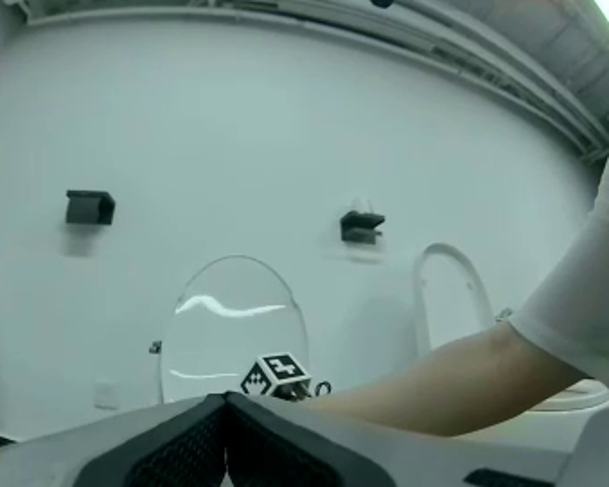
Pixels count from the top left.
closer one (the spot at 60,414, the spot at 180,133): spot at 60,414
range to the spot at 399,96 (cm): 169.4
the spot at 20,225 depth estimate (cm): 71.7
